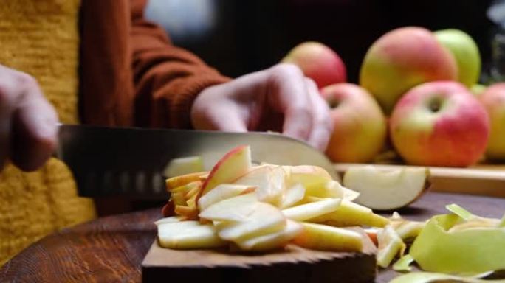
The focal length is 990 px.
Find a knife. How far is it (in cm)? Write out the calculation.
Location: (157, 149)
Endpoints: (62, 160), (319, 151)
Span in the image = sqrt((319 - 62)^2 + (160 - 151)^2) = 257 px
Actual span ≈ 17.1 cm
Depth = focal length * actual span / span in the image = 990 * 17.1 / 257 = 65.9 cm
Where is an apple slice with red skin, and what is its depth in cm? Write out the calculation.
Location: (227, 169)
Endpoints: (196, 199), (250, 149)
Span in the image = sqrt((250 - 196)^2 + (199 - 149)^2) = 74 px
Actual span ≈ 4.0 cm
Depth = focal length * actual span / span in the image = 990 * 4.0 / 74 = 53.5 cm
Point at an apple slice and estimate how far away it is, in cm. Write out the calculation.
Location: (387, 186)
Endpoints: (344, 185), (428, 186)
Span in the image = sqrt((428 - 344)^2 + (186 - 185)^2) = 84 px
Actual span ≈ 5.7 cm
Depth = focal length * actual span / span in the image = 990 * 5.7 / 84 = 67.2 cm
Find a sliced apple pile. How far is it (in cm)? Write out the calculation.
Location: (263, 208)
Endpoints: (165, 205), (387, 219)
Span in the image = sqrt((387 - 165)^2 + (219 - 205)^2) = 222 px
Actual span ≈ 11.6 cm
Depth = focal length * actual span / span in the image = 990 * 11.6 / 222 = 51.7 cm
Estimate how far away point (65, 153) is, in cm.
64.2
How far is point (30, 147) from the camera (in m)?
0.55
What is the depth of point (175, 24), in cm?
107.0
